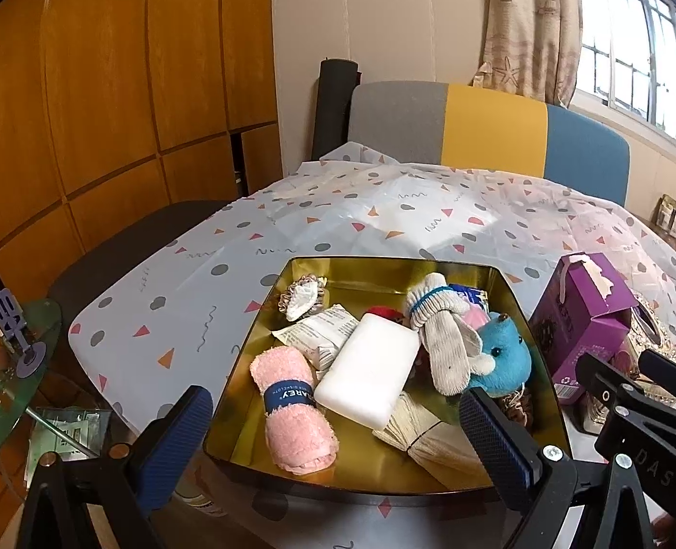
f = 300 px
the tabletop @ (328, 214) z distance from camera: 58.5cm
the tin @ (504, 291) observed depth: 32.2cm
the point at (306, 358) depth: 28.2cm
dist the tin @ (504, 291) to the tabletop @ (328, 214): 37.1cm
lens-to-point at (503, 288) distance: 32.5cm
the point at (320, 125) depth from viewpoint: 118.8cm
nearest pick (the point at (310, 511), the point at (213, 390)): the point at (310, 511)
